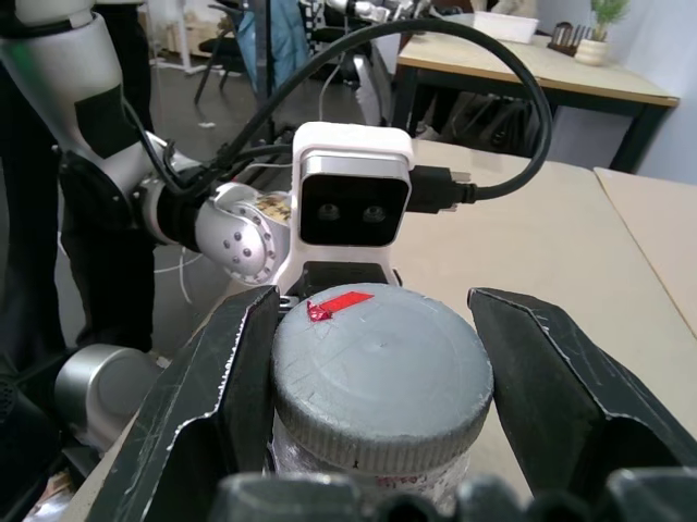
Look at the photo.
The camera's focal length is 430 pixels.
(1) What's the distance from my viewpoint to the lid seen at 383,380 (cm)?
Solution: 8.0 cm
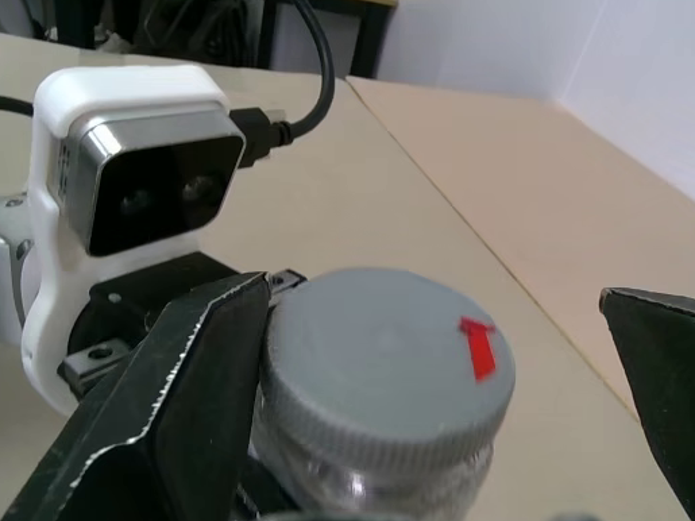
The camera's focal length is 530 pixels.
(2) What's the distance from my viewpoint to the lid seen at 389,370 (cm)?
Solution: 9.0 cm
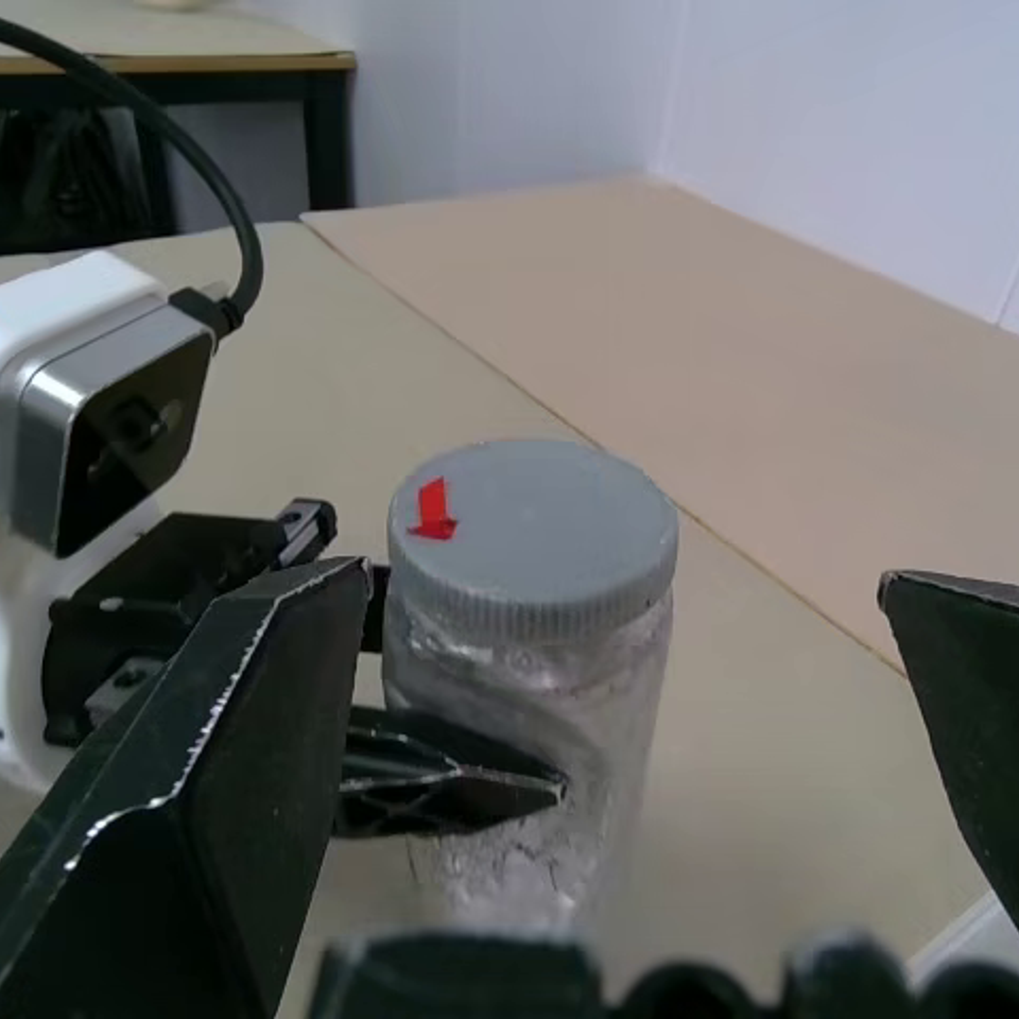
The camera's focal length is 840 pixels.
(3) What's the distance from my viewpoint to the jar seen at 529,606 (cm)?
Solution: 12.9 cm
